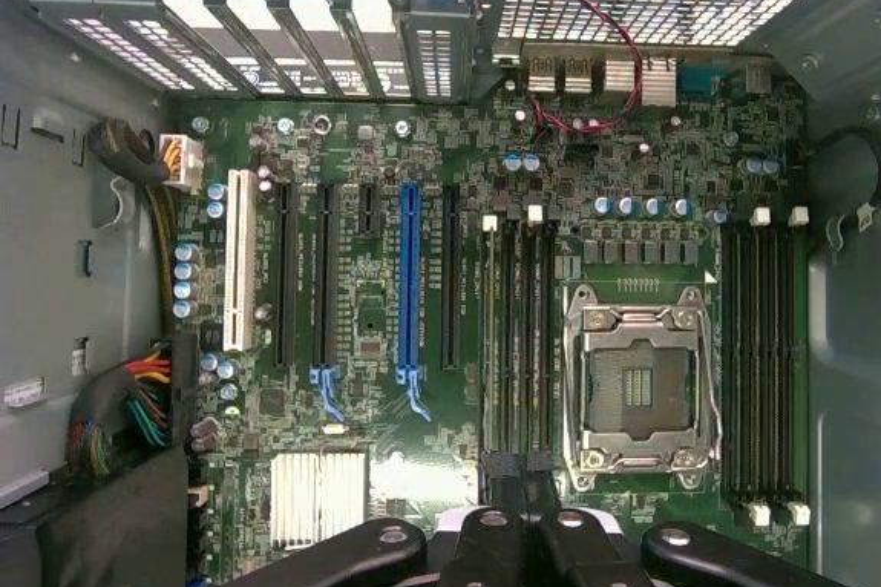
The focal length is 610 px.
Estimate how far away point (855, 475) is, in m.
0.282
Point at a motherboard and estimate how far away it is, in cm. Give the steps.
Position in the image: (423, 288)
Opposite edges: (201, 340), (804, 319)
Size in the image = √((804 - 201)² + (340 - 319)²) = 603 px
Real size ≈ 30.8 cm
Distance = focal length · real size / size in the image = 610 · 30.8 / 603 = 31.2 cm
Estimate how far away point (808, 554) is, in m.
0.313
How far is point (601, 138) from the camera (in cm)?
31.5
